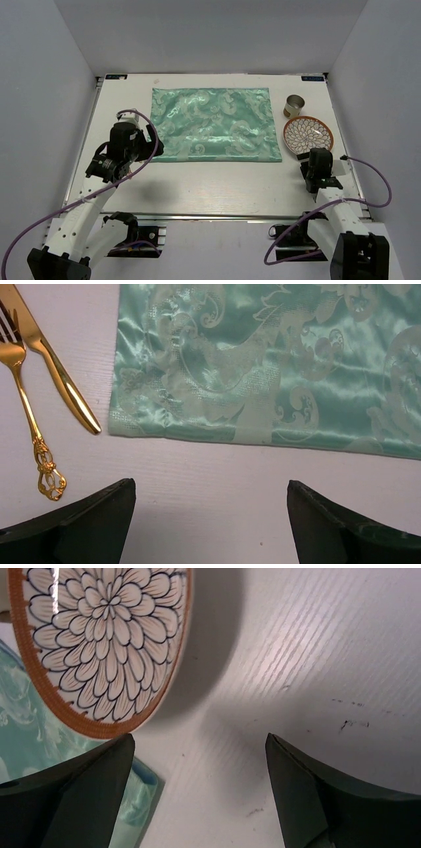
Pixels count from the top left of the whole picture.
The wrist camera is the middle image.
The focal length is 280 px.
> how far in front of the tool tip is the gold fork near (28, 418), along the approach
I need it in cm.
11.6 centimeters
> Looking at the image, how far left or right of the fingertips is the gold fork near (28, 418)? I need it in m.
left by 0.185 meters
